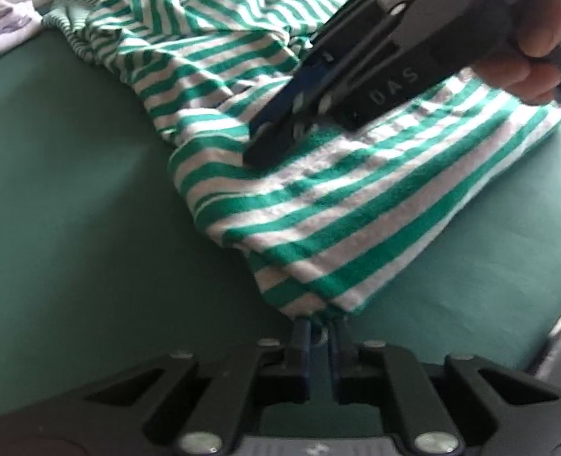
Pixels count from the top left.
The camera is separated from the point at <164, 433> by 7.2 centimetres.
The point at <42, 165> is at a depth of 25.2 centimetres.
As far as I can tell, the point at <515, 163> is 22.0 centimetres from the camera.
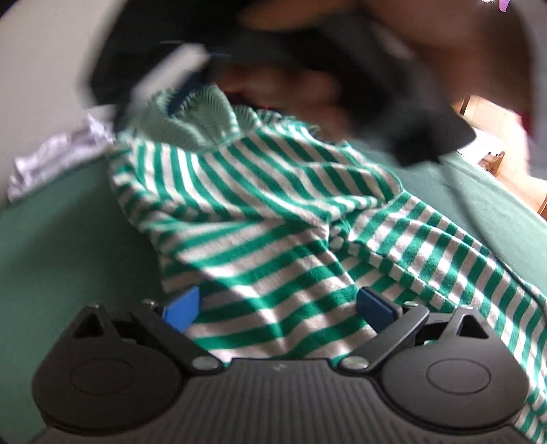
The camera is separated from the point at <157, 122> by 34.5 centimetres.
The point at <185, 238> is at a depth of 16.8 centimetres.
As far as I can tell, the point at <99, 223> is 21.5 centimetres from the camera.
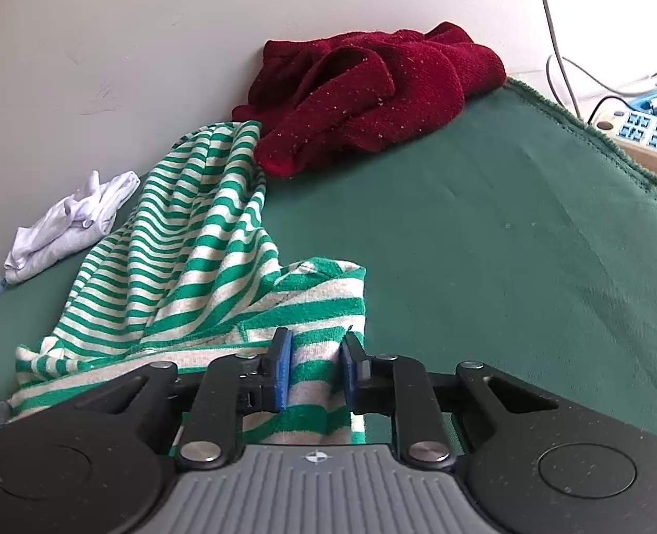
The camera is separated from the point at <318, 201> by 28.2 centimetres.
The point at <317, 188> is at a depth of 29.7 centimetres.
As far as I can tell, the point at <652, 245> is 14.2 centimetres from the camera.
